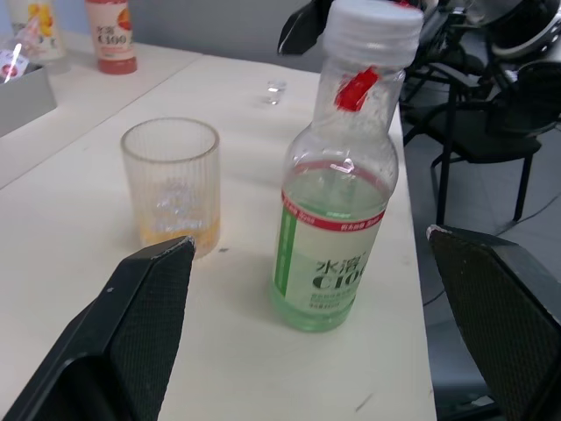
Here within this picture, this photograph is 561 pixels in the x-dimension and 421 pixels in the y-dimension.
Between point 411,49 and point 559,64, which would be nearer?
point 411,49

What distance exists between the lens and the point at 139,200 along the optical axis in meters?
0.244

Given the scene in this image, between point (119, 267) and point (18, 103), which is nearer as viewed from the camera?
point (119, 267)

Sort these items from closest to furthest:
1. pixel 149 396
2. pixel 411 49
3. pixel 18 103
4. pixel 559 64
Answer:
pixel 149 396, pixel 411 49, pixel 559 64, pixel 18 103

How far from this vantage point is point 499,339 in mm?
71

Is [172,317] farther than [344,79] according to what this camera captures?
No

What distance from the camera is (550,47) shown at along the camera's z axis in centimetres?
30.0

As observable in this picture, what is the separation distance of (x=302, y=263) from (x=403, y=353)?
10.1 centimetres

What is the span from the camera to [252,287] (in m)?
0.266

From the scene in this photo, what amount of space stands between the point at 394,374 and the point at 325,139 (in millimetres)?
156

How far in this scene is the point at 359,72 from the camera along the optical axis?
0.481 ft

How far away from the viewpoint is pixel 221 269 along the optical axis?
27.8 centimetres

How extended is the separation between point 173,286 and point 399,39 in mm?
127

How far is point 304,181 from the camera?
7.01 inches

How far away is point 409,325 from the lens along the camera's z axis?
0.816ft

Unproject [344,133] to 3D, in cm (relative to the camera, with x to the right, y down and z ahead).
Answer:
(3.1, -3.7, 16.6)

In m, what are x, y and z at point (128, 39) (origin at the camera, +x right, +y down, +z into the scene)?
(-0.246, -0.280, 0.560)

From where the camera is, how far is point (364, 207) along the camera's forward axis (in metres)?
0.181

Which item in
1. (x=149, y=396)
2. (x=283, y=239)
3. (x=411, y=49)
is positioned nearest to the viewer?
(x=149, y=396)

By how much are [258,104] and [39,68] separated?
286 mm

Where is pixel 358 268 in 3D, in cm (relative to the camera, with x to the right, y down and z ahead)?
(4.8, 3.6, 21.1)

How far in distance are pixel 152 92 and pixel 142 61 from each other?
0.147m

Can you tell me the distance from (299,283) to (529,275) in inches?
6.04
